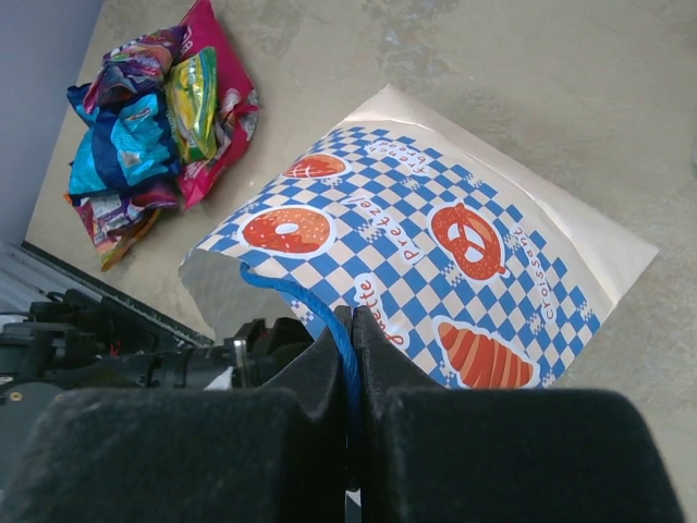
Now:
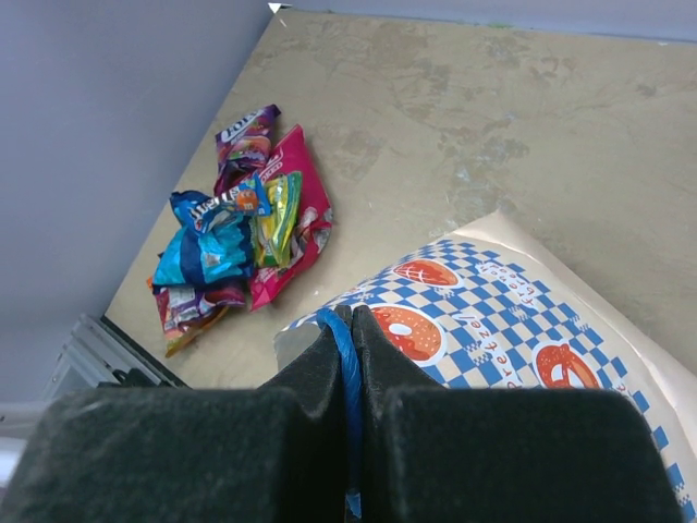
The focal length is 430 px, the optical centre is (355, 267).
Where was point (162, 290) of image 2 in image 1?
[83, 201]
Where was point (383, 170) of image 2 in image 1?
[307, 41]
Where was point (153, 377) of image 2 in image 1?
[93, 295]
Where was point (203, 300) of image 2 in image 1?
[130, 205]
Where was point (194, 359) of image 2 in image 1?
[133, 269]
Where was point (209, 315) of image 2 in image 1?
[140, 220]
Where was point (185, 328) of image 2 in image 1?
[117, 238]
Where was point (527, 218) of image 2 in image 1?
[460, 78]
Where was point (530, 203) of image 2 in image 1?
[462, 61]
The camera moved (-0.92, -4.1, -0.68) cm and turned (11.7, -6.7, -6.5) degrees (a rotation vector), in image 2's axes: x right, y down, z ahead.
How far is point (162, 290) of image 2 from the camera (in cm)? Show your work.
In image 1: (83, 201)
Lens distortion: small
Without the rotation = (83, 201) rotated by (-11.7, 6.7, 6.5) degrees = (156, 265)
Shift in y = 265 - 290 = -25 px
Pixels from centre = 265 - 267 = -2 px
Depth = (focal length · move down - pixels from centre · move ahead) / shift = (430 · (-4.1) - (-2) · (-0.68)) / (-25) = (-1763 - 1.36) / (-25) = -1764.36 / (-25) = 70.6 cm
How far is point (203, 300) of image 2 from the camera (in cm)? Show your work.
In image 1: (130, 205)
Lens distortion: small
Without the rotation = (130, 205) rotated by (-11.7, 6.7, 6.5) degrees = (196, 273)
Shift in y = 273 - 300 = -27 px
Pixels from centre = 273 - 267 = 6 px
Depth = (focal length · move down - pixels from centre · move ahead) / shift = (430 · (-4.1) - 6 · (-0.68)) / (-27) = (-1763 - (-4.08)) / (-27) = -1758.92 / (-27) = 65.1 cm
